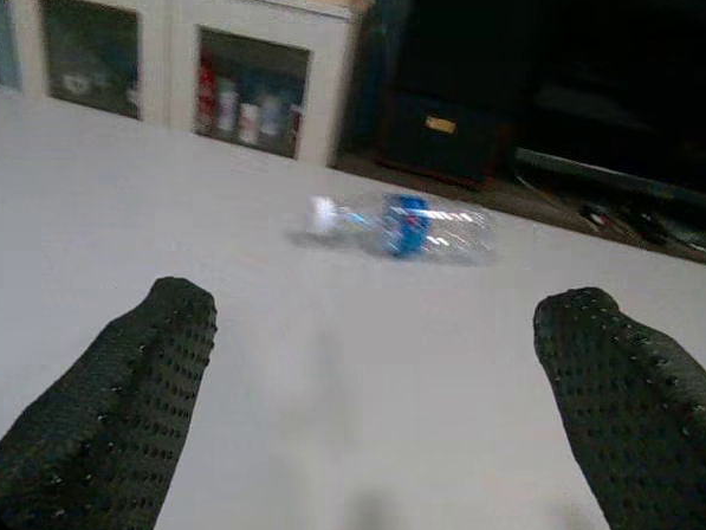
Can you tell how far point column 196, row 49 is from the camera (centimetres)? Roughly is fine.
96
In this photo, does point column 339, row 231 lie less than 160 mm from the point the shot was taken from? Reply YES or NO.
NO
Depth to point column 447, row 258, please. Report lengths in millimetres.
408
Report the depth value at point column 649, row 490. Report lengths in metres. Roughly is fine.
0.07
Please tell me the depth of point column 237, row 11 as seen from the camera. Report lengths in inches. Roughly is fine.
36
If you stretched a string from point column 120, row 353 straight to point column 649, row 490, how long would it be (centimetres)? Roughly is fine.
8
